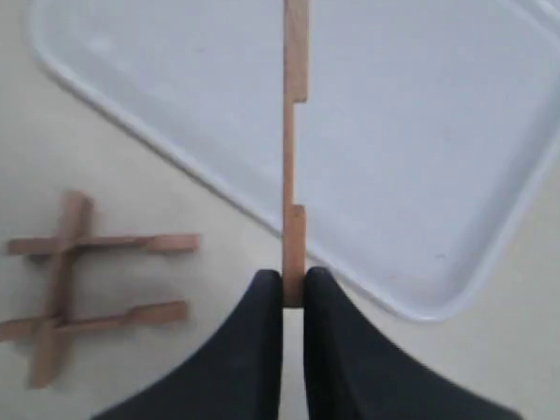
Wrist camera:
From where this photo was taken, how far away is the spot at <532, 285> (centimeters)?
26.2 centimeters or so.

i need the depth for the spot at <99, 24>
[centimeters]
Maybe 22.8 centimeters.

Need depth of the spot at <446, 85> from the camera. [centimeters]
Roughly 26.4 centimeters from the viewpoint.

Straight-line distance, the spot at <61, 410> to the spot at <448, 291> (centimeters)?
Close to 19.2 centimeters.

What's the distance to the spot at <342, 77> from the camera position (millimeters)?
That's 251 millimeters.

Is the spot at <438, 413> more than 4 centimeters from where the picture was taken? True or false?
true

